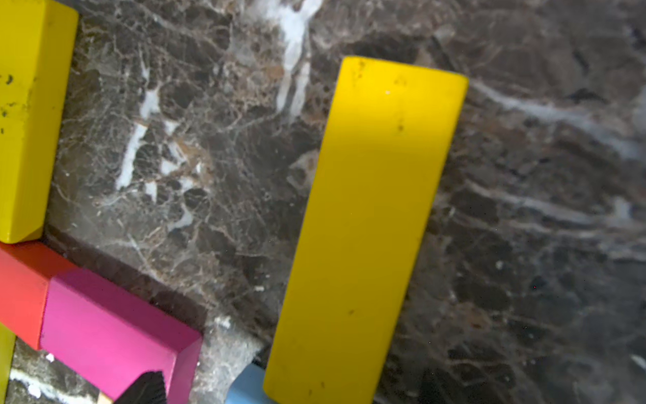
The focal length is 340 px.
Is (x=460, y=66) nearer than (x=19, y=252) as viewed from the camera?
Yes

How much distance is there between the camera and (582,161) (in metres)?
0.09

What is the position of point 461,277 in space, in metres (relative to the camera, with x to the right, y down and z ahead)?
(0.037, 0.019, 0.098)

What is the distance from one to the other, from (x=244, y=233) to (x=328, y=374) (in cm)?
4.7

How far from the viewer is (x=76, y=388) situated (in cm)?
14.1

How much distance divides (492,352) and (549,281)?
2.3 cm

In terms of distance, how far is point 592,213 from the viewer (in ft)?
0.29

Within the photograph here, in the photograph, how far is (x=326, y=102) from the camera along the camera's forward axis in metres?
0.10

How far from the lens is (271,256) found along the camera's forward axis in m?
0.11

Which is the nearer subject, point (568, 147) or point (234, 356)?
point (568, 147)

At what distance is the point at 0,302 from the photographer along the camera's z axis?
0.13 metres

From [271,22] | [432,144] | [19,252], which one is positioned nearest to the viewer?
[432,144]

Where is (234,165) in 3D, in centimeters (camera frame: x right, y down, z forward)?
(-3.0, -1.1, 11.2)

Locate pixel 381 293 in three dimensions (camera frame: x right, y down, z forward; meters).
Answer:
(0.014, 0.021, 0.089)

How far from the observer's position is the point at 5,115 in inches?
4.66

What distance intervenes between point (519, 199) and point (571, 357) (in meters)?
0.04

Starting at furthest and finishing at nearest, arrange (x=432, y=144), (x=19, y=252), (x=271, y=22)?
(x=19, y=252), (x=271, y=22), (x=432, y=144)

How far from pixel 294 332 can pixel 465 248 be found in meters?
0.05

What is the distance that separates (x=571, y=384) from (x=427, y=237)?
0.05m

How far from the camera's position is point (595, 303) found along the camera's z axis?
0.09 meters

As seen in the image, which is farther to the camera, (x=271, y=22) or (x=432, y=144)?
(x=271, y=22)

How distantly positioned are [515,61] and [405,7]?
3.1 cm

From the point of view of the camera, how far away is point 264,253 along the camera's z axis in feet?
0.37
